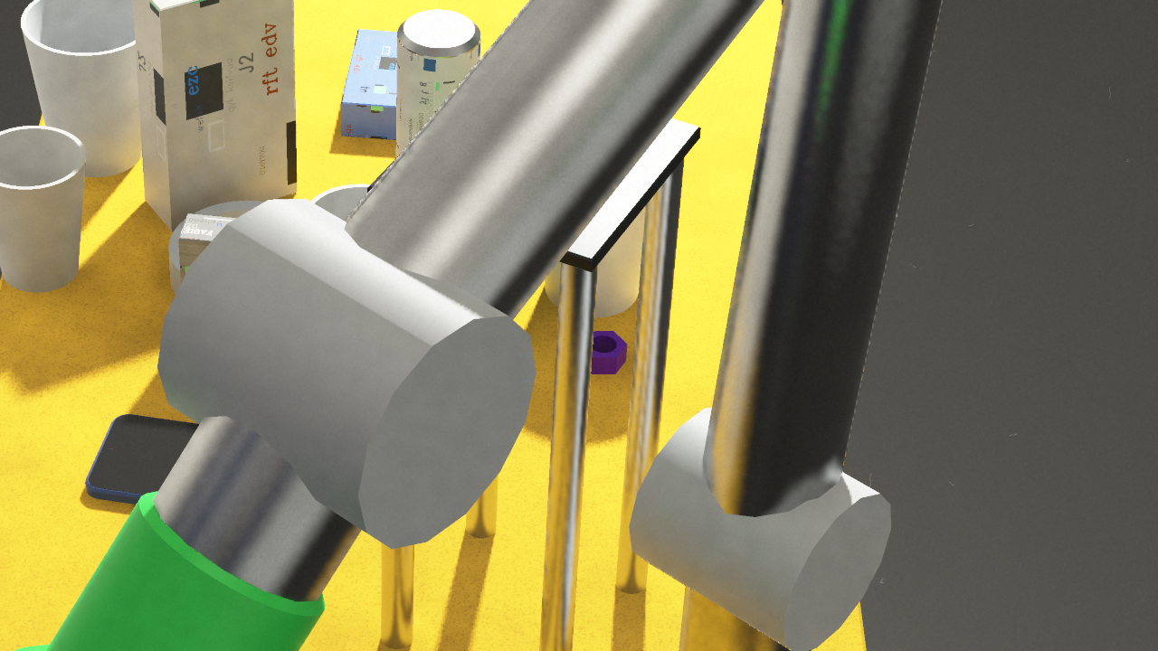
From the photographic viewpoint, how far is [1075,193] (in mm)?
3219

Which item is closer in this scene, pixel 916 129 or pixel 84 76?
pixel 84 76

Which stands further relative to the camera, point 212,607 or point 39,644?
point 39,644

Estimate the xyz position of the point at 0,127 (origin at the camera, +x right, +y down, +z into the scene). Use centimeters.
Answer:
(-67.7, -23.3, 321.7)

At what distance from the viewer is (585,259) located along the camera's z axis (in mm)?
1267

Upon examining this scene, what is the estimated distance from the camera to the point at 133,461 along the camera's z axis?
1.587 metres

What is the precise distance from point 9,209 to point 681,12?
823 millimetres

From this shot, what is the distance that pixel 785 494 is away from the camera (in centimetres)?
123.9

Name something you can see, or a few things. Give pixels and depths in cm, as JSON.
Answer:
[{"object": "cup", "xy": [88, 80], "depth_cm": 175.7}]

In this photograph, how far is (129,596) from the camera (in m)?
0.884

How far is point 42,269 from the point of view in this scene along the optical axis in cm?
170.5

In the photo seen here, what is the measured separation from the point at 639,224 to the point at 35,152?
0.380 metres

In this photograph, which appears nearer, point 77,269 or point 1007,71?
point 77,269

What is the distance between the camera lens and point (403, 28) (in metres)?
1.731

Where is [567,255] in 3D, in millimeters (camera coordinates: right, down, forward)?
(-5, -32, 1270)

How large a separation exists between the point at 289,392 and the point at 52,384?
82.1cm

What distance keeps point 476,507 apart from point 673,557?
29.2 centimetres

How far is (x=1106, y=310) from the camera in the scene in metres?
3.045
